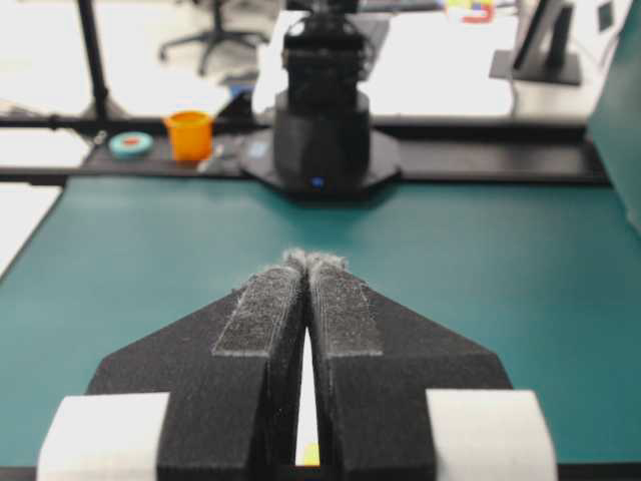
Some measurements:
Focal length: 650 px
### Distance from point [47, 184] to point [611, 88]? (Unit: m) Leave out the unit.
0.749

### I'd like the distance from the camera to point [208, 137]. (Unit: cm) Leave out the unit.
87.8

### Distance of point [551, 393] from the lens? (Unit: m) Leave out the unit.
0.520

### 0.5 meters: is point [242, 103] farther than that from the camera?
yes

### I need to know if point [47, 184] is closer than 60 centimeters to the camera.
no

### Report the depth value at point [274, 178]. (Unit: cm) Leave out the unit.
79.0

